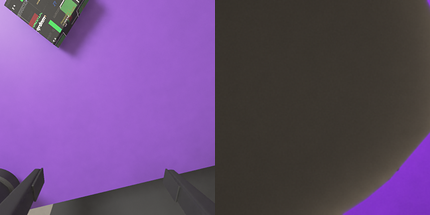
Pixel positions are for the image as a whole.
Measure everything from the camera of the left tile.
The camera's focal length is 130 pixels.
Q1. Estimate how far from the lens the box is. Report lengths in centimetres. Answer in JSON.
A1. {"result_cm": 16.6}

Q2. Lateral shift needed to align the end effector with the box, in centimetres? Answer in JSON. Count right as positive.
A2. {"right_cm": -6.7}

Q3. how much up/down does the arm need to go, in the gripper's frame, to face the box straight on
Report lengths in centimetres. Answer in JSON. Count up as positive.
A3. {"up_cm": 15.0}

